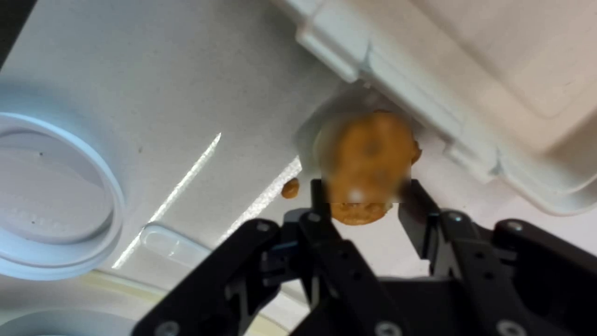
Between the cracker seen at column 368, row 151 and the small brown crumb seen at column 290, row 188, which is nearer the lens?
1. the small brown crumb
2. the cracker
2
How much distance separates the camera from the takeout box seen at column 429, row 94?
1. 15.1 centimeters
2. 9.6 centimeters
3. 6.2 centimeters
1
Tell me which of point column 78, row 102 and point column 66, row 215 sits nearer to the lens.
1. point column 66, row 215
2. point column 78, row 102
2
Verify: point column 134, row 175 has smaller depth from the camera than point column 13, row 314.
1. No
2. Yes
2
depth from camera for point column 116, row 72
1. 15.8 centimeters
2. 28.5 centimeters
1
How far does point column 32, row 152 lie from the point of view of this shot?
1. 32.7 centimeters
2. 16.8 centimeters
2
